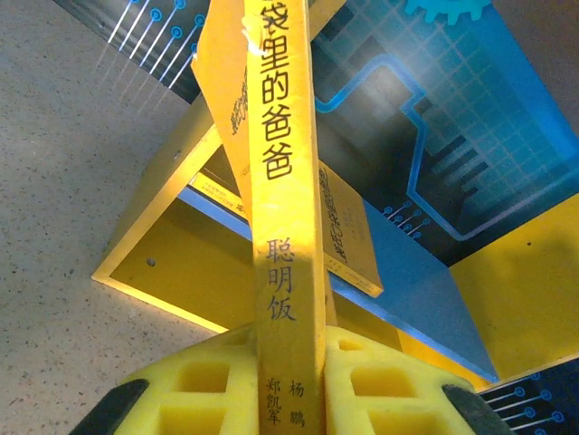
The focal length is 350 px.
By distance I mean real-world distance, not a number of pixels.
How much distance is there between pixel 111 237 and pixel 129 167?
0.12m

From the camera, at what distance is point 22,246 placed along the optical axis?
290mm

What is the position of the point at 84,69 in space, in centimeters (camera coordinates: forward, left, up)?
(47.8, 28.1, 20.2)

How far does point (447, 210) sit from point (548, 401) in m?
0.40

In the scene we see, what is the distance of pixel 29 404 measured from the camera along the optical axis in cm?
23.5

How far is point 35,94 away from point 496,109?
0.71 metres

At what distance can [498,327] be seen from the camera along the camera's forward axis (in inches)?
20.06

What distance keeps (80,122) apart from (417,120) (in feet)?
1.79

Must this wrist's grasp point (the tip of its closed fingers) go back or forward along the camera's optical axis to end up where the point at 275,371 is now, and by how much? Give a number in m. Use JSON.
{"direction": "back", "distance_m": 0.026}

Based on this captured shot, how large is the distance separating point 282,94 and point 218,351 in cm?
5.5

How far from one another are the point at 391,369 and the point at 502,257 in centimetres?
58.5

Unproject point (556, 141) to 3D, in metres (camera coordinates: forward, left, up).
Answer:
(0.679, -0.522, 0.146)

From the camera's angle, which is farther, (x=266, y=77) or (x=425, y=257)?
(x=425, y=257)

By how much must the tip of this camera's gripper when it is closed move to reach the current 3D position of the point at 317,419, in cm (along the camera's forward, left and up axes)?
(-2.8, -0.4, -0.3)

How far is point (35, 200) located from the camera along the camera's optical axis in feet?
1.05

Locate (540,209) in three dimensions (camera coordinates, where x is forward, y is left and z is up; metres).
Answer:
(0.784, -0.565, 0.016)

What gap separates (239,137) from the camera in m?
0.11

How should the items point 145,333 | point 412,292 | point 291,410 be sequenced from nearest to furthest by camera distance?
point 291,410, point 145,333, point 412,292

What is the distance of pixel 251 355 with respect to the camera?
7.3 cm

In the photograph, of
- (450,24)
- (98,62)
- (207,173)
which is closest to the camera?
(207,173)

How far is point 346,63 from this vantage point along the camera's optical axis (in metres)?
0.59

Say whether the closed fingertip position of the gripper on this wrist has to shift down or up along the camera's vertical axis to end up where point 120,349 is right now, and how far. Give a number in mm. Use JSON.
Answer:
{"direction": "down", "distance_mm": 78}

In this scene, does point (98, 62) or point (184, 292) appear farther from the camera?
point (98, 62)

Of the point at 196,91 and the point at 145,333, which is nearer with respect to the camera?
the point at 145,333

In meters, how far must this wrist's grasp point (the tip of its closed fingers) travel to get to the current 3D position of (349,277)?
0.24

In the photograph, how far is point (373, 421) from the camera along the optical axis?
0.186 ft

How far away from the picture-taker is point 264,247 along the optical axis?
69 millimetres
